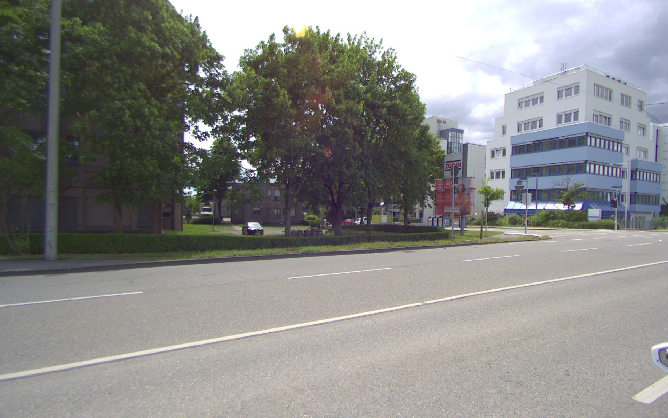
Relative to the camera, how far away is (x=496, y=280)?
750 cm

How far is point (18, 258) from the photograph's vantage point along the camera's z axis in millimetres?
10062

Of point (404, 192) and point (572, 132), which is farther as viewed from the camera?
point (572, 132)

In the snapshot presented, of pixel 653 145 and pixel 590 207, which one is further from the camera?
pixel 653 145

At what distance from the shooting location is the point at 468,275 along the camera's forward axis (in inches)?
319

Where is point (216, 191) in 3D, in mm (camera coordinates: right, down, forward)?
(-21395, -3456, 61215)

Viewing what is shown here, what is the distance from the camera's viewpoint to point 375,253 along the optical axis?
11900 millimetres

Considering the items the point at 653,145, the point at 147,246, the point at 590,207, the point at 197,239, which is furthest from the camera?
the point at 653,145

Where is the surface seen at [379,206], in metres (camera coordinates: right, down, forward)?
(9.60, -1.01, 76.69)

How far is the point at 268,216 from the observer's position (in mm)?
53888

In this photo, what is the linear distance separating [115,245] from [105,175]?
2.80 meters

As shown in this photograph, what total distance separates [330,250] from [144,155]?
7.67m

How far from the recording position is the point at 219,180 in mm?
54549

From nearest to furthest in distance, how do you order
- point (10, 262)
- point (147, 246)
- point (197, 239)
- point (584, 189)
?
point (10, 262), point (147, 246), point (197, 239), point (584, 189)

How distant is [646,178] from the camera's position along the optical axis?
5705 cm

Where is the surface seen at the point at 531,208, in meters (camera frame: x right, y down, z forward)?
(30.01, -0.44, 52.65)

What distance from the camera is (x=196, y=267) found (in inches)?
353

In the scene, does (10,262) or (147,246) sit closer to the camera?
(10,262)

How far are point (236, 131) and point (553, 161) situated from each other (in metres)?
50.5

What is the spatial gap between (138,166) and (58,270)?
4.68 metres

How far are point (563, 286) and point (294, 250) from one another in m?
7.68

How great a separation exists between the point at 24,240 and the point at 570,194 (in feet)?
163

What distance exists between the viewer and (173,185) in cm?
1363
